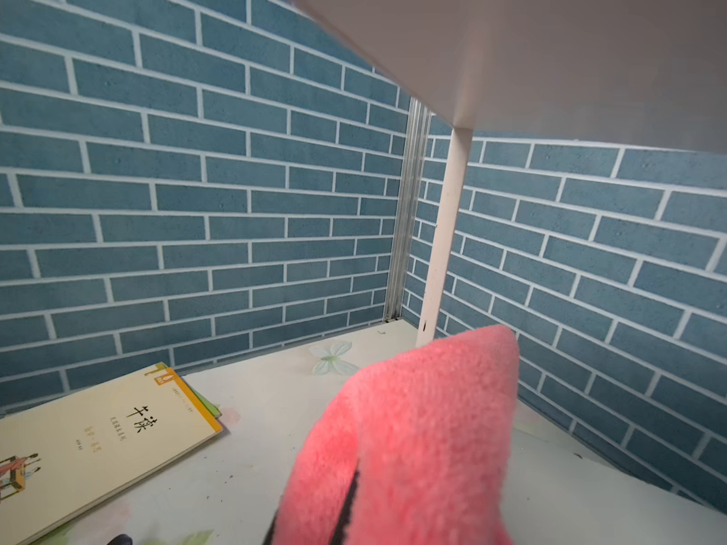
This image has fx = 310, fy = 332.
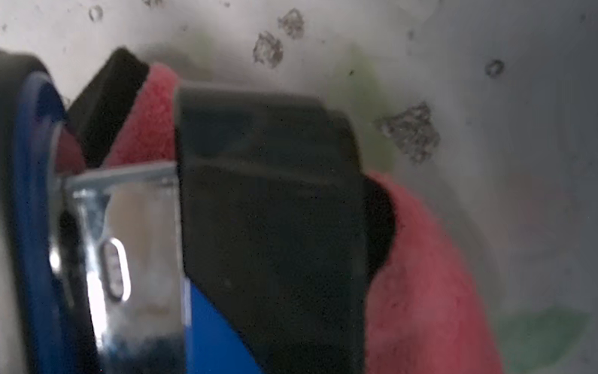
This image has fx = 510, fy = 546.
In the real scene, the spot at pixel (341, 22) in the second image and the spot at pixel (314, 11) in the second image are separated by 7 millimetres, point to point.
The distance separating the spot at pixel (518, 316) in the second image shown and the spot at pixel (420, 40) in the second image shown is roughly 74 millimetres.
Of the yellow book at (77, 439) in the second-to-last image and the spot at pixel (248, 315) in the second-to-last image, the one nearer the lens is the yellow book at (77, 439) in the second-to-last image.
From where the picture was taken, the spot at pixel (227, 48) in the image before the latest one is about 450 millimetres away.
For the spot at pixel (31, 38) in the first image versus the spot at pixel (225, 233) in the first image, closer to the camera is the spot at pixel (31, 38) in the first image.
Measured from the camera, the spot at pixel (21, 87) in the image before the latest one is 364 millimetres away.
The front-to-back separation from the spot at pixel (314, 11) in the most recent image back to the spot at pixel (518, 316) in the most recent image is 24 millimetres.
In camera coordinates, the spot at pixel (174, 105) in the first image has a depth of 438 millimetres.
